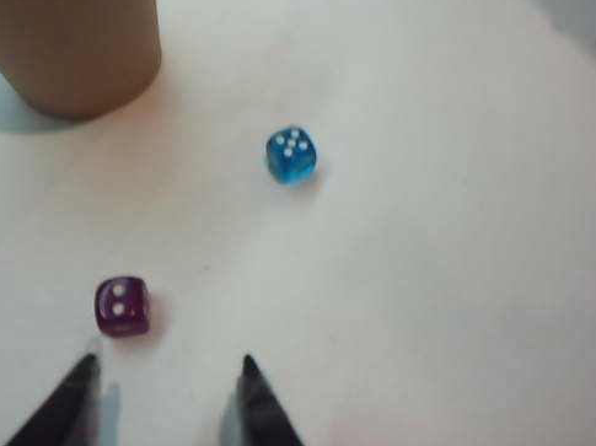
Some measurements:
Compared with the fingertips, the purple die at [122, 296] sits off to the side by 1.6 cm to the left.
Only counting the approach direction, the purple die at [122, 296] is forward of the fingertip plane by 3.8 cm.
